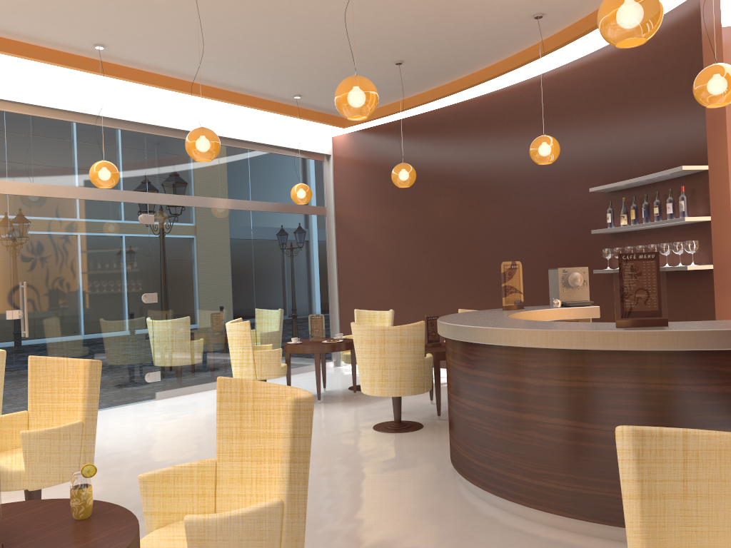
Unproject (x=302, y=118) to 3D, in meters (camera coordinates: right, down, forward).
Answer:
(-0.94, -2.32, 9.44)

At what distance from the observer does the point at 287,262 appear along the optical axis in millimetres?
9752

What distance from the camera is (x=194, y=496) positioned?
2.62m

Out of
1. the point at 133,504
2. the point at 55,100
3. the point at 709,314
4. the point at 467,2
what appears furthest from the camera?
the point at 55,100

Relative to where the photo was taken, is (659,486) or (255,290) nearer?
(659,486)

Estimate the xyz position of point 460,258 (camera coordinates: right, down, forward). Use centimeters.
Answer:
(131, -21, 877)

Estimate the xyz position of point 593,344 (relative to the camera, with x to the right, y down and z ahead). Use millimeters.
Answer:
(1167, 360, 3240)

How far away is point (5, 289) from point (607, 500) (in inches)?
247

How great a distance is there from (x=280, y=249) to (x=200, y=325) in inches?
70.8

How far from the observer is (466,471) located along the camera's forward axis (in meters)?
4.09

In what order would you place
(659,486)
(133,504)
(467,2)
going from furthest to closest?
1. (467,2)
2. (133,504)
3. (659,486)

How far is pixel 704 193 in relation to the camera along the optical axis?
558 centimetres

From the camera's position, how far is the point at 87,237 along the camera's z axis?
7.45 meters

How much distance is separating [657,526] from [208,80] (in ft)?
25.0

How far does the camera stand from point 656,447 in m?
1.57

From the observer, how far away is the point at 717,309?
18.1ft

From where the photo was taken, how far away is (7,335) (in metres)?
6.76

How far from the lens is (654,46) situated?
6122 mm

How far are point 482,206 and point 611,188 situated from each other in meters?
2.14

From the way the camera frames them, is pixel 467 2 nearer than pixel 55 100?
Yes

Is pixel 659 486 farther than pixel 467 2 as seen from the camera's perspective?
No

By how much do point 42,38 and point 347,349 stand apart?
15.1 feet

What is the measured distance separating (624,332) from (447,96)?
6087 mm
